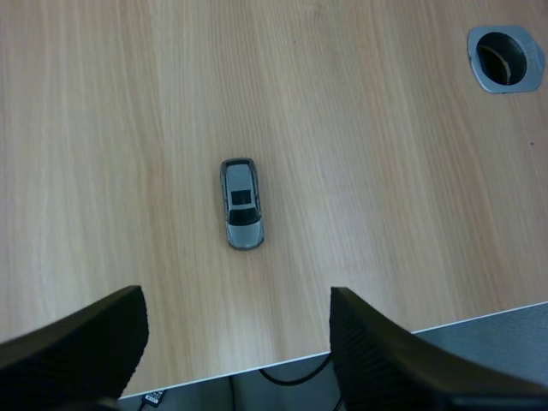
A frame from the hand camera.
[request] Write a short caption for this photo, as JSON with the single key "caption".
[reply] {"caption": "A small grey toy car on a wood-grain table, seen from above between two dark gripper fingers"}
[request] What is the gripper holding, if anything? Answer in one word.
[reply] Nothing
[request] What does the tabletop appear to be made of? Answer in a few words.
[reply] Wood or wood-effect laminate
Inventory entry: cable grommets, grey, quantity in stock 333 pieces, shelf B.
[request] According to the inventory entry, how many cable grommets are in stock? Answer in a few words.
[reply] 333 pieces
[request] what is distance between the round grommet near <504, 58> and the spot at pixel <385, 205>
Answer in cm. Return JSON.
[reply] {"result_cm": 20.2}
[request] in the picture how much farther away the spot at pixel <385, 205> is than the spot at pixel <67, 228>
Answer in cm. Return JSON.
[reply] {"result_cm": 4.3}
[request] Estimate the camera's range to the round grommet near <504, 58>. Answer in cm. Return JSON.
[reply] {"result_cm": 32.2}
[request] Am I right that the spot at pixel <159, 330> is closer to the camera than the spot at pixel <324, 145>, or not? Return JSON.
[reply] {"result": true}
